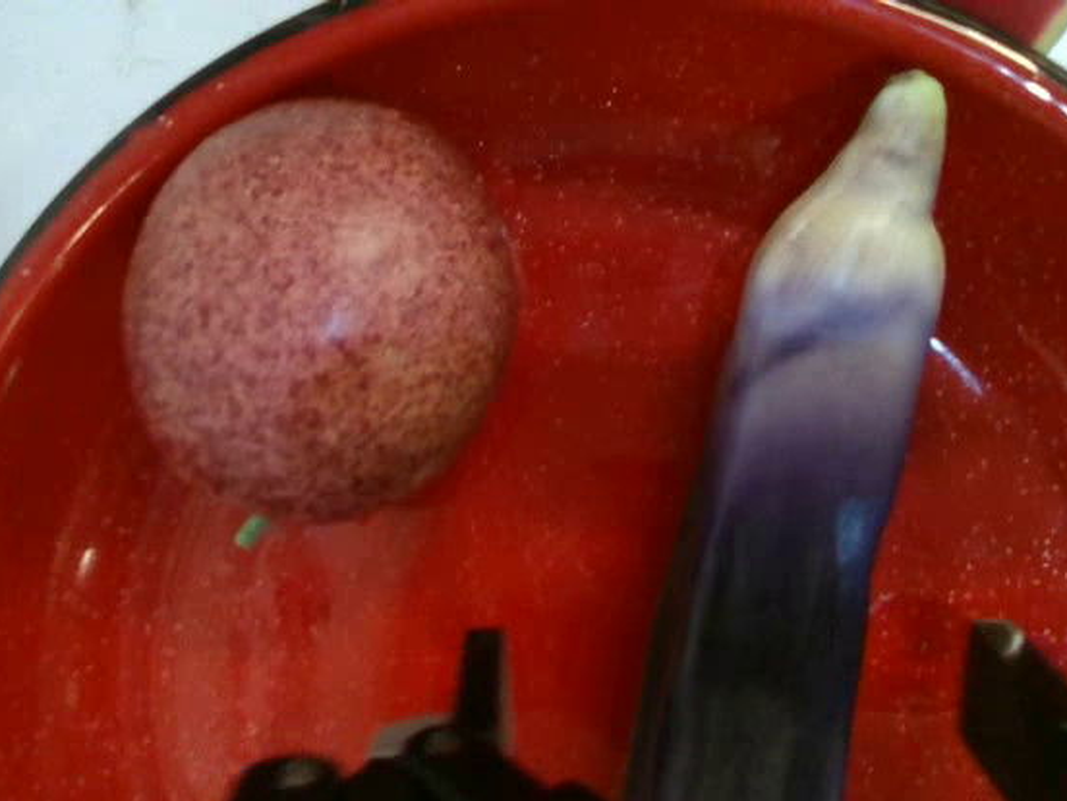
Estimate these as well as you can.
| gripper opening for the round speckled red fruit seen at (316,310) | 5.8 centimeters |
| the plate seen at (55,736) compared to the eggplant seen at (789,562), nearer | The eggplant |
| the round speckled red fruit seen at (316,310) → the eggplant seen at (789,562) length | 8.3 centimeters |
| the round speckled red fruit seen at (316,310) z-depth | 16.6 centimeters |
